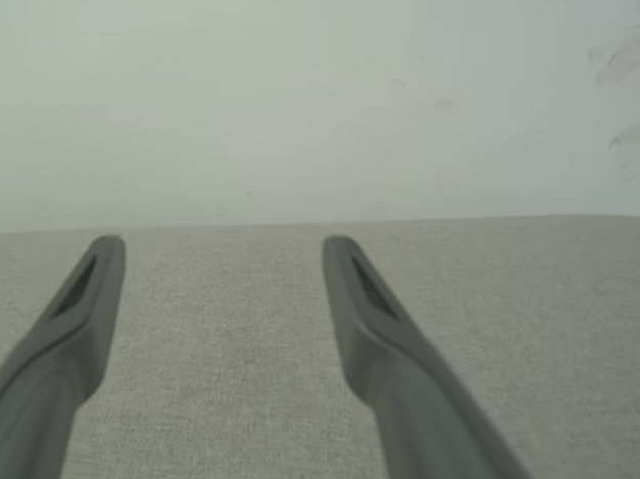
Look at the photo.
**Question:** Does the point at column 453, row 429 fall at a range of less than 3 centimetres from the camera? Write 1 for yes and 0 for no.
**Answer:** 0

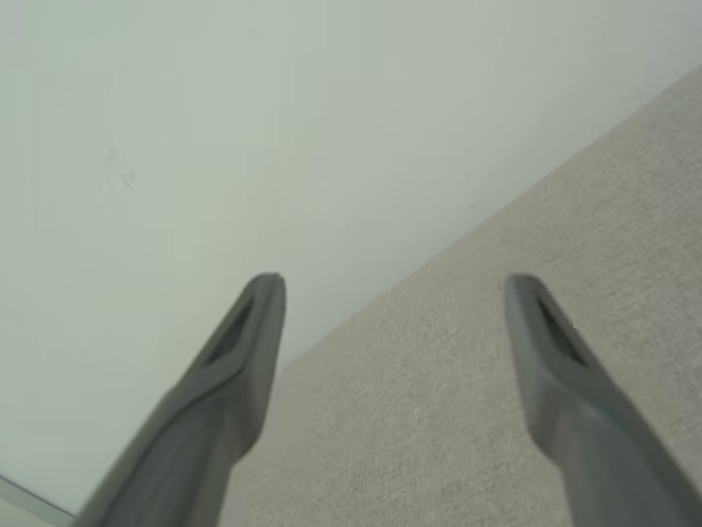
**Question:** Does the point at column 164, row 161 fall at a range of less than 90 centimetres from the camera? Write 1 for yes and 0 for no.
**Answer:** 1

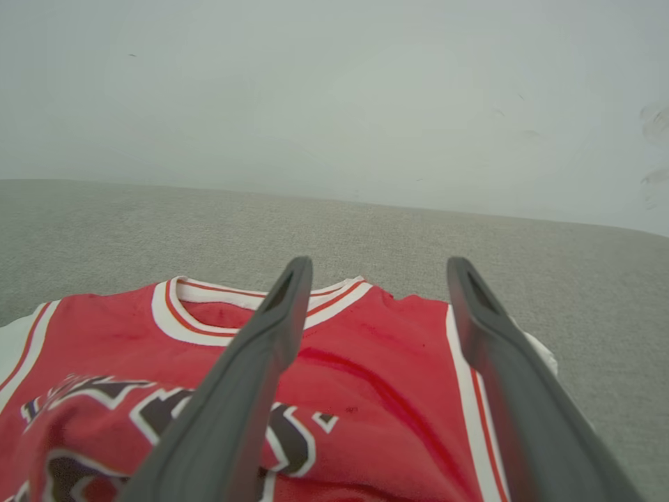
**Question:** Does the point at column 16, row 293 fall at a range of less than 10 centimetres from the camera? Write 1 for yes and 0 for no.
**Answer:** 0

